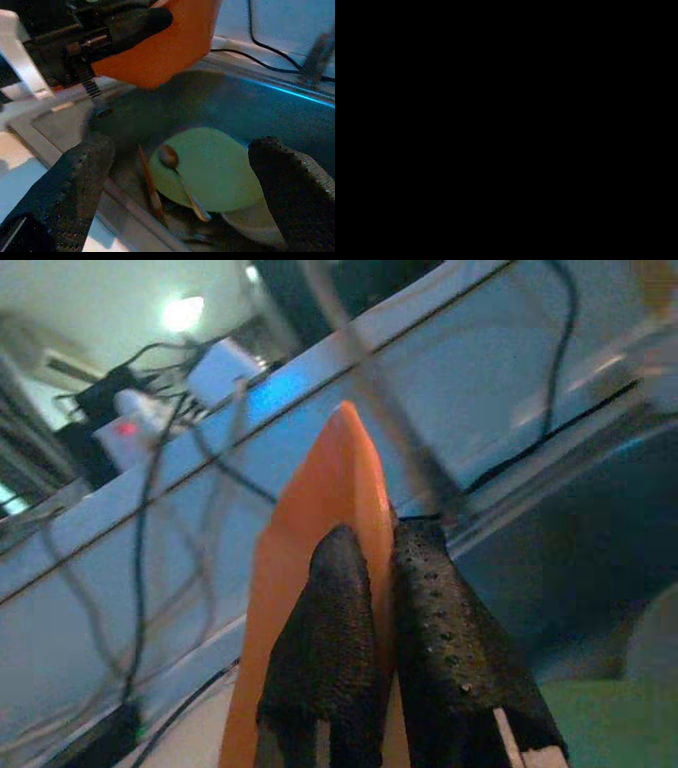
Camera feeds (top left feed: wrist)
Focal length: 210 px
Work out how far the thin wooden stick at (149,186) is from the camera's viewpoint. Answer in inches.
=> It's roughly 15.2 in from the lens.
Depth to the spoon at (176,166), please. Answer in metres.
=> 0.412 m.
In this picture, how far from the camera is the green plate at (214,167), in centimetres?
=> Looks like 40.1 cm.
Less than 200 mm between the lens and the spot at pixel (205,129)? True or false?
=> False.
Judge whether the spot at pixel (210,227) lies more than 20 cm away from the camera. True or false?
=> True.
